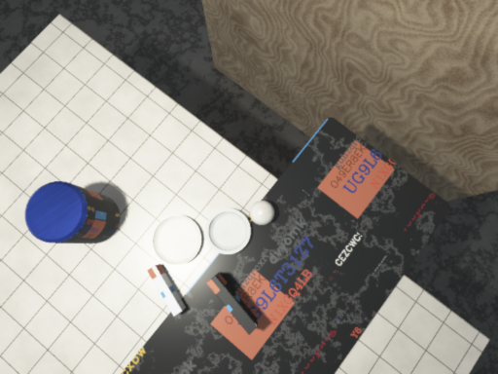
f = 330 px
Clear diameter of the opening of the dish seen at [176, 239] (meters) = 0.069
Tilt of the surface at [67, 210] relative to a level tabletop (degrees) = 0
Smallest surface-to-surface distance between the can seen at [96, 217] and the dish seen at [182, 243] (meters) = 0.055
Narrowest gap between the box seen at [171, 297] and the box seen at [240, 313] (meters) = 0.050
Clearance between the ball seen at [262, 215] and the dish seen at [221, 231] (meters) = 0.006
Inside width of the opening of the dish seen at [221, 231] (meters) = 0.057
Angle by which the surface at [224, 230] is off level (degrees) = 0
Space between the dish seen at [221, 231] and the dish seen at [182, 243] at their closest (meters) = 0.006
